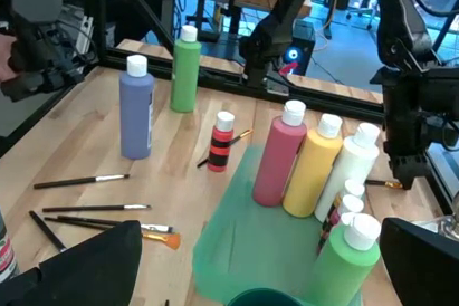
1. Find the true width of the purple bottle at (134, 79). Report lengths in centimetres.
Approximately 4.7 centimetres.
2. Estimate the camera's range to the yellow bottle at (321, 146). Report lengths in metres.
0.472 metres, roughly.
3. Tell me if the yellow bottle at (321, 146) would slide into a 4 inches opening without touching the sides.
Yes
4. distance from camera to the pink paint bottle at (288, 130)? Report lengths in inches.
It's roughly 18.8 inches from the lens.
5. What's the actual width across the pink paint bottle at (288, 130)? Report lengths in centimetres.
It's about 4.3 centimetres across.
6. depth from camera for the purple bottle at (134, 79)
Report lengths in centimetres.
Looks like 51.1 centimetres.
